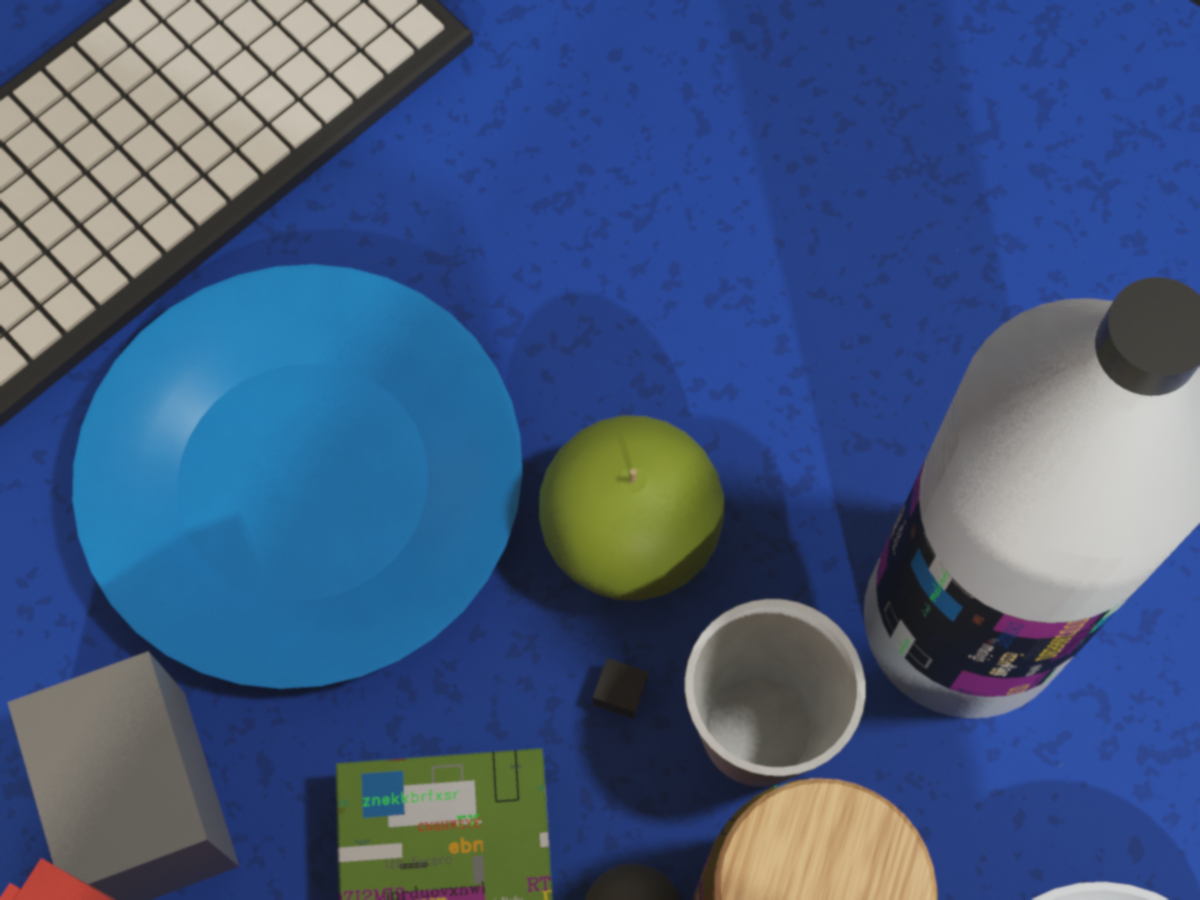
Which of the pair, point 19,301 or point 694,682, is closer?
point 694,682

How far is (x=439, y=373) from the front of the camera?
869mm

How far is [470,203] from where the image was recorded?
35.87 inches

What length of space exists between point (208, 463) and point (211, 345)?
53 mm

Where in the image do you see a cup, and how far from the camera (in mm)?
(773, 691), 828 mm

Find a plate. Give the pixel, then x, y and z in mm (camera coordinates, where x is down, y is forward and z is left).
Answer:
[297,476], at (12, 861, 132)

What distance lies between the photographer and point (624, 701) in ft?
2.68

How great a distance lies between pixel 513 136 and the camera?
3.028 feet

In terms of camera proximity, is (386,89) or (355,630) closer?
(355,630)

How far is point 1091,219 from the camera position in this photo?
2.981 feet

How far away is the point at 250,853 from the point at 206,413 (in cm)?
19.5

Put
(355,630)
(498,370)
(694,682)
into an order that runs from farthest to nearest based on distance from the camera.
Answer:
(498,370) → (355,630) → (694,682)

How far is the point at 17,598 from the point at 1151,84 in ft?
1.87

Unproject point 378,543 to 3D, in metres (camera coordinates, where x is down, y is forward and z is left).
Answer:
(0.040, 0.851, 0.096)

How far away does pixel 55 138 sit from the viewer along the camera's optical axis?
907 millimetres

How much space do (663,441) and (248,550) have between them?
0.19 meters

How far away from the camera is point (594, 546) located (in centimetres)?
79.1

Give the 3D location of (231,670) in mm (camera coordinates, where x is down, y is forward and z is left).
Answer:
(91, 816, 153)

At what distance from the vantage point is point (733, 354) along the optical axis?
0.89 m
